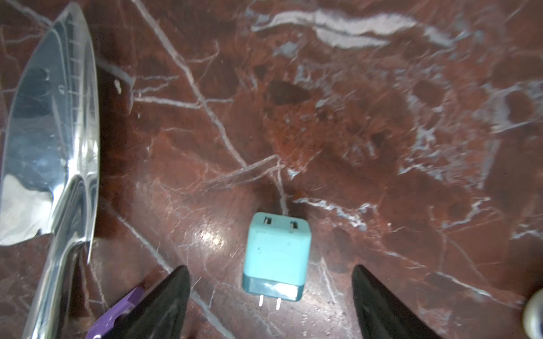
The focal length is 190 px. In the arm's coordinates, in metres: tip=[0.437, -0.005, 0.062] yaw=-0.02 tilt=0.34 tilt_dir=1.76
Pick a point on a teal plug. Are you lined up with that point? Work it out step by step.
Teal plug: at (280, 234)
Spot straight below the gripper: (271, 249)
Gap right in the image ≈ 0.006 m
Gap up in the image ≈ 0.009 m
Image right, in the arm's axes = (cos(yaw), sin(yaw)) = (cos(-0.02), sin(-0.02)) = (1.000, -0.020)
Image up, in the arm's axes = (-sin(yaw), cos(yaw)) = (0.020, 1.000)
Move = gap right * image right + gap up * image up = 0.006 * (1.000, -0.020) + 0.009 * (0.020, 1.000) = (0.006, 0.009) m
Target = tip + move = (0.437, -0.005) + (0.006, 0.009) = (0.443, 0.004) m
Distance to move = sqrt(0.006^2 + 0.009^2) = 0.011 m
Lined up (within 0.02 m)? 0.011 < 0.02, so yes
